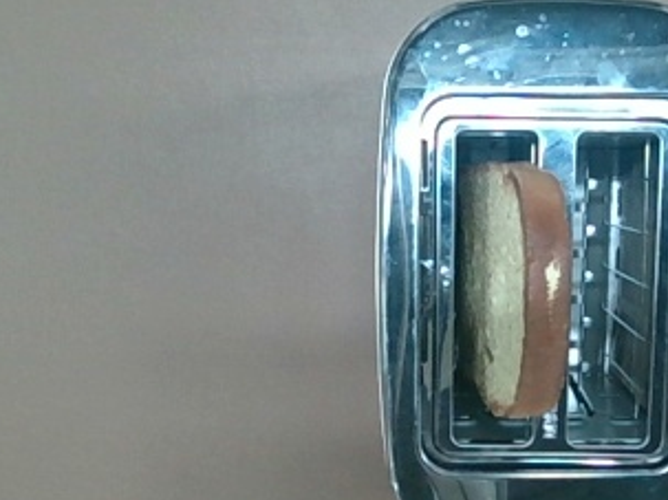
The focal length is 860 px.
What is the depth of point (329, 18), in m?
0.531
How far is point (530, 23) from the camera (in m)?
0.359
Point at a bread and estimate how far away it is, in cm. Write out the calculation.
Pixel: (514, 234)
Endpoints: (515, 164), (515, 417)
Size in the image = 417 - 164 = 253 px
Actual size ≈ 10.0 cm
Depth = focal length · actual size / size in the image = 860 · 10.0 / 253 = 34.0 cm
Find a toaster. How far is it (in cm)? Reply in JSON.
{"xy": [598, 91], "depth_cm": 35.9}
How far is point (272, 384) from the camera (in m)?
0.566
